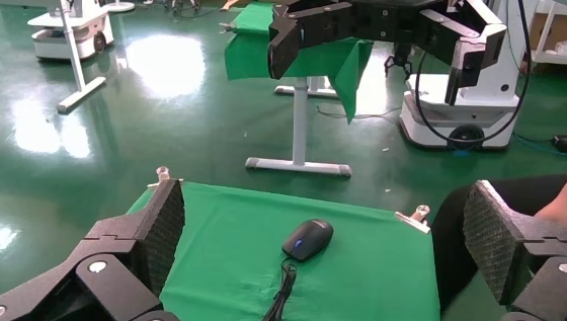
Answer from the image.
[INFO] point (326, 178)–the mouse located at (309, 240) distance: 1340 millimetres.
